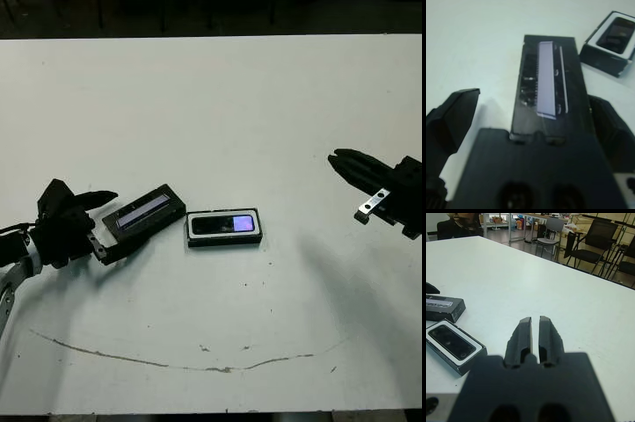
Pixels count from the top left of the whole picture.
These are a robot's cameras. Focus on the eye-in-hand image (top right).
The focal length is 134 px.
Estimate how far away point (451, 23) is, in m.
0.208
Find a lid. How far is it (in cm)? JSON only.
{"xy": [550, 83], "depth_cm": 10.7}
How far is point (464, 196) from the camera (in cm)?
3.7
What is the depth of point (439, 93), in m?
0.133
